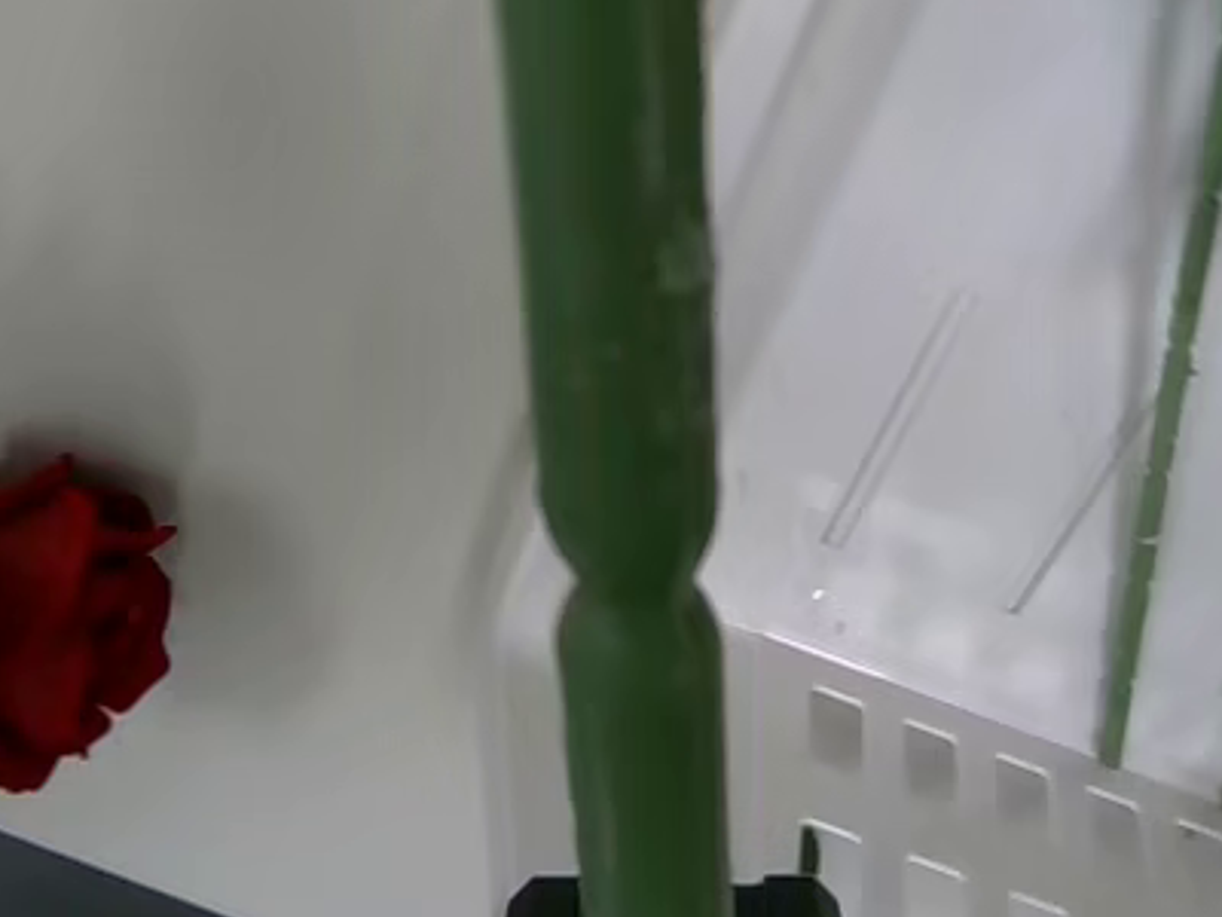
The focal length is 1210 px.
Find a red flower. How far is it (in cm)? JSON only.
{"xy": [47, 606], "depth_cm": 27.9}
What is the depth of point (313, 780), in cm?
37.1
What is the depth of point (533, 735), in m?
0.268
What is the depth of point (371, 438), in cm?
31.2
